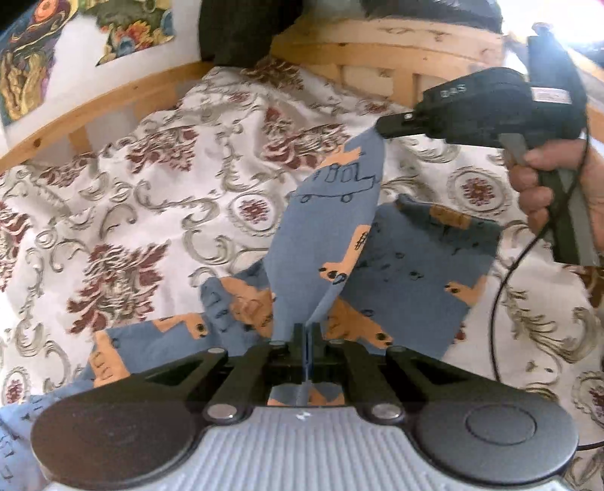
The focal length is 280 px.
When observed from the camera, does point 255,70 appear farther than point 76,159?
Yes

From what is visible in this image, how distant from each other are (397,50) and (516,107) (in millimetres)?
449

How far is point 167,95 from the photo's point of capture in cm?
58.6

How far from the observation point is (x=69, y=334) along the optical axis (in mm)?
235

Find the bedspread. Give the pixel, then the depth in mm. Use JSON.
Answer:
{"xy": [151, 211], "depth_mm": 393}

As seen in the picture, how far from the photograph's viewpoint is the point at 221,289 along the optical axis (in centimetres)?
23.8

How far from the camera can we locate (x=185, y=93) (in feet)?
2.02

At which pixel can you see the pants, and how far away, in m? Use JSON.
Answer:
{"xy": [415, 264], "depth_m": 0.271}

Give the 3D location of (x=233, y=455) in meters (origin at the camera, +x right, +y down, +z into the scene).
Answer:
(-0.014, 0.038, 0.044)

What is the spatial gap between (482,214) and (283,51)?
0.66 m

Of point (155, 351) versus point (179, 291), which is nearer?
point (155, 351)

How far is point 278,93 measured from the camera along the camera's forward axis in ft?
1.67

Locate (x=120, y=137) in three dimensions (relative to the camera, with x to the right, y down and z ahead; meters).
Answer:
(-0.475, -0.322, 0.558)

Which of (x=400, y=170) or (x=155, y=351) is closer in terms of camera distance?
(x=155, y=351)

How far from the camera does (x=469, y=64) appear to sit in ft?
1.15

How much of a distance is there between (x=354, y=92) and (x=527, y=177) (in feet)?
1.69

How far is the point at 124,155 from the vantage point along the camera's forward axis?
0.42 m

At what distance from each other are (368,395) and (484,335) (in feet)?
0.68

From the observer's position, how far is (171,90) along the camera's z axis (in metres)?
0.58

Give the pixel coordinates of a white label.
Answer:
(550, 95)
